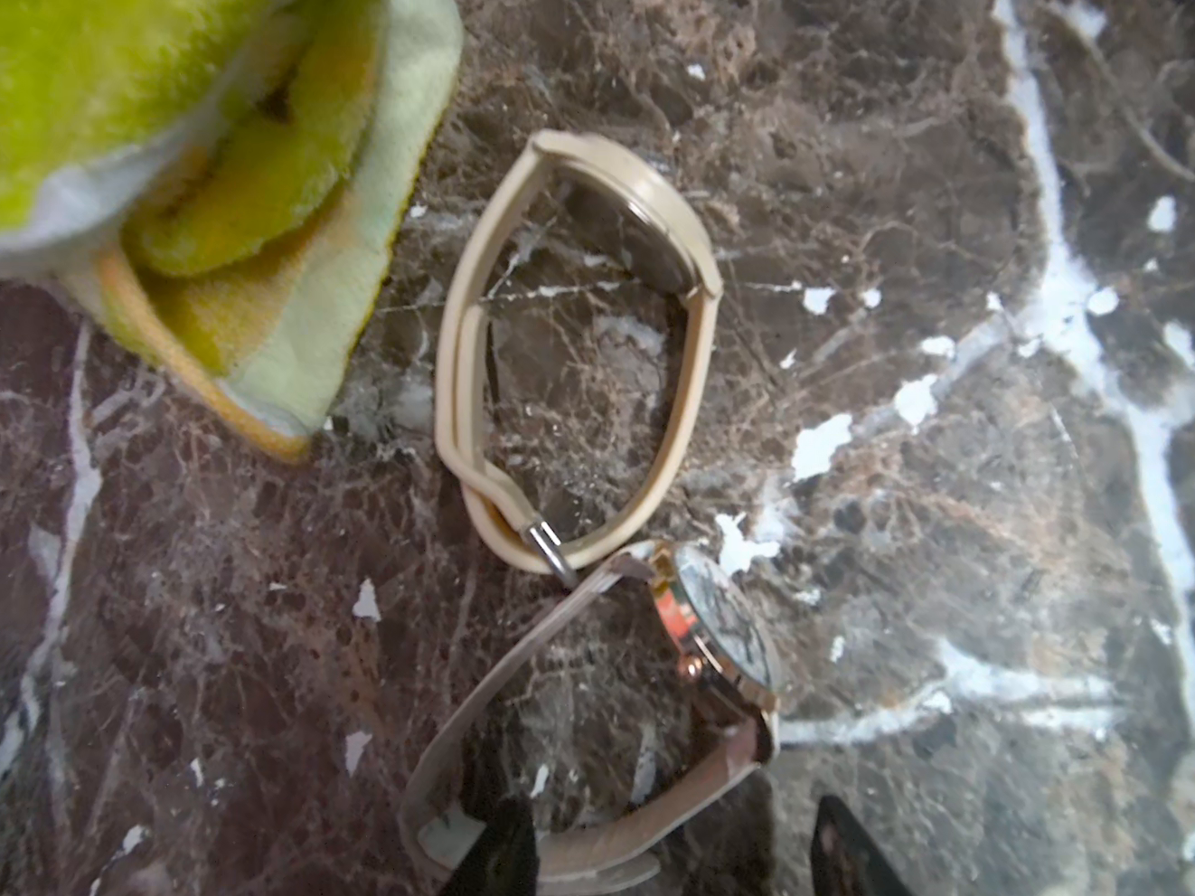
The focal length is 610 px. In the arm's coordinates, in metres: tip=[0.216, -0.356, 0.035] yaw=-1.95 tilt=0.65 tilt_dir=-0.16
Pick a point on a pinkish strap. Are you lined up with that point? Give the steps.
Pinkish strap: at (685, 796)
Spot straight below the gripper: (684, 795)
Error right in the picture: about 0.000 m
Error up in the picture: about -0.001 m
Picture right, in the arm's axes = (cos(yaw), sin(yaw)) = (cos(-1.95), sin(-1.95)) = (-0.370, -0.929)
Picture up, in the arm's axes = (-sin(yaw), cos(yaw)) = (0.929, -0.370)
Move = error right * picture right + error up * picture up = 0.000 * (-0.370, -0.929) + (-0.001) * (0.929, -0.370) = (-0.001, 0.000) m
Target = tip + move = (0.216, -0.356) + (-0.001, 0.000) = (0.215, -0.356) m
Length of the move = sqrt((-0.001)^2 + 0.000^2) = 0.001 m
Lined up (within 0.02 m)? 0.001 < 0.02, so yes
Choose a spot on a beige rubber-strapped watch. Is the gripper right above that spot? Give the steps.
Beige rubber-strapped watch: at (569, 335)
Spot straight below the gripper: (684, 795)
Error right in the picture: about -0.025 m
Error up in the picture: about 0.085 m
Picture right, in the arm's axes = (cos(yaw), sin(yaw)) = (cos(-1.95), sin(-1.95)) = (-0.370, -0.929)
Picture up, in the arm's axes = (-sin(yaw), cos(yaw)) = (0.929, -0.370)
Move = error right * picture right + error up * picture up = -0.025 * (-0.370, -0.929) + 0.085 * (0.929, -0.370) = (0.088, -0.008) m
Target = tip + move = (0.216, -0.356) + (0.088, -0.008) = (0.304, -0.364) m
Length of the move = sqrt(0.088^2 + (-0.008)^2) = 0.088 m
Lined up (within 0.02 m)? 0.088 >= 0.02, so no
